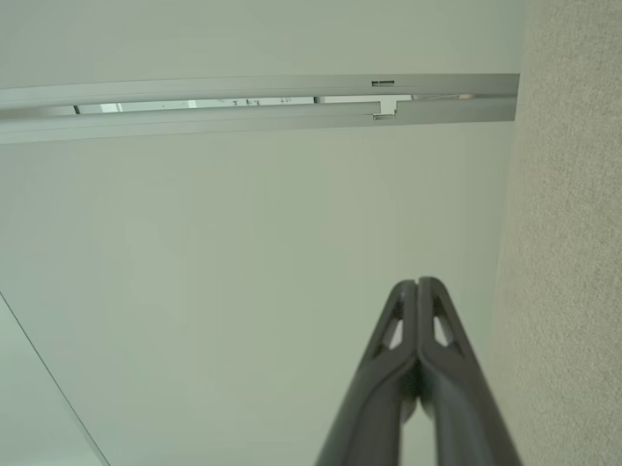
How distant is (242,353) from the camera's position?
34.73 inches

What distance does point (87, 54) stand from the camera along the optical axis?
0.679m

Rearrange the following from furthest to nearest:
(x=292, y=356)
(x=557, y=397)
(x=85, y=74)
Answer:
(x=292, y=356) → (x=85, y=74) → (x=557, y=397)

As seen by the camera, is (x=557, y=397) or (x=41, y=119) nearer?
(x=557, y=397)

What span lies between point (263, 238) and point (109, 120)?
28.0cm

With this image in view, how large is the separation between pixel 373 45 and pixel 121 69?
1.168 ft

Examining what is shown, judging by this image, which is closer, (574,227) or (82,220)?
(574,227)

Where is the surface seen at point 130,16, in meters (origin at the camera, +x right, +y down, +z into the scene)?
(-0.237, -0.290, 0.651)

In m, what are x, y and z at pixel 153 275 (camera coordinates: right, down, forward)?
(-0.267, 0.076, 0.821)

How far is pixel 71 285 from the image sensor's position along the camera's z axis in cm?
84.9

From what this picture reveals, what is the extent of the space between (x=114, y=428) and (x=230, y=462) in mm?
259

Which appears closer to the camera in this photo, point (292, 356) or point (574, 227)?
point (574, 227)

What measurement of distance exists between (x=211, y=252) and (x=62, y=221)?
23.6 centimetres

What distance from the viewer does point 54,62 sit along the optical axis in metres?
0.688

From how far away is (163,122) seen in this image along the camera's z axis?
70.3 centimetres

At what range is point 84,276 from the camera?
83.7 centimetres

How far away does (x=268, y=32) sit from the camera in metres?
0.639

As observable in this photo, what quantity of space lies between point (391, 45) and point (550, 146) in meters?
0.403

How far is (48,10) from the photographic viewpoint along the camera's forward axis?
65.8cm

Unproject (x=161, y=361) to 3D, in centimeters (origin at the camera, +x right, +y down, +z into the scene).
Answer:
(-28.6, 25.3, 90.8)

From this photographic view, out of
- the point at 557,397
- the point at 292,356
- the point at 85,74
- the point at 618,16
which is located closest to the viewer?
the point at 618,16

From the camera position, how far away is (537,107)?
30.6 cm

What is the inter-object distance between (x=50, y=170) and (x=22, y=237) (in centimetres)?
14.3
